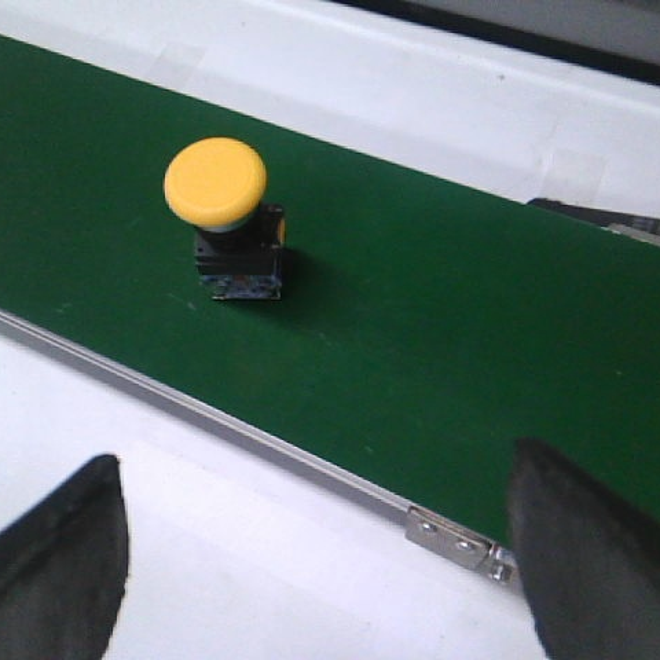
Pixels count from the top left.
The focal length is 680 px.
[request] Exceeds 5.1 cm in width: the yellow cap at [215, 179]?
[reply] Nope.
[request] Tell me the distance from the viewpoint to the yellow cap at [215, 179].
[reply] It's 0.242 m away.
